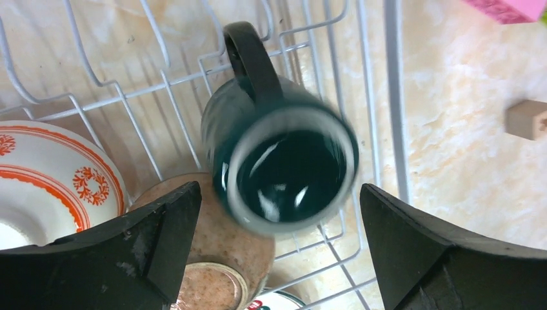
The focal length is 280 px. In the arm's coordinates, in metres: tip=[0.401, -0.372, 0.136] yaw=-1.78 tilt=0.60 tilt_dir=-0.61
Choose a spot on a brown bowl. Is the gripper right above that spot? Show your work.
Brown bowl: pixel (232, 254)
Where the gripper would land: (278, 191)
Error right in the image ≈ -0.023 m
Error up in the image ≈ -0.058 m
Image right, in the arm's axes = (cos(yaw), sin(yaw)) = (cos(-1.78), sin(-1.78)) = (-0.208, -0.978)
Image up, in the arm's axes = (-sin(yaw), cos(yaw)) = (0.978, -0.208)
Move = error right * image right + error up * image up = -0.023 * (-0.208, -0.978) + (-0.058) * (0.978, -0.208) = (-0.052, 0.035) m
New position = tip + move = (0.401, -0.372) + (-0.052, 0.035) = (0.349, -0.337) m
Distance to move = sqrt((-0.052)^2 + 0.035^2) = 0.063 m
Lined up (within 0.02 m)? 0.063 >= 0.02, so no
